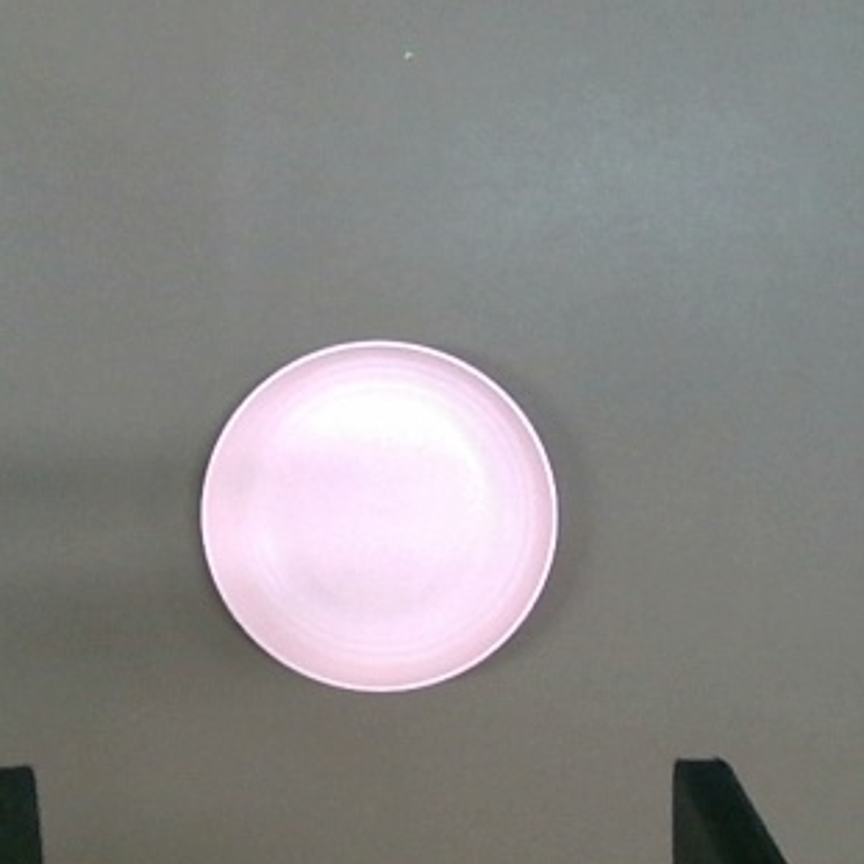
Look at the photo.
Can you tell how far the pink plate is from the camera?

The depth is 61.0 centimeters.

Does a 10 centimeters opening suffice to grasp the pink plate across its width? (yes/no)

No.

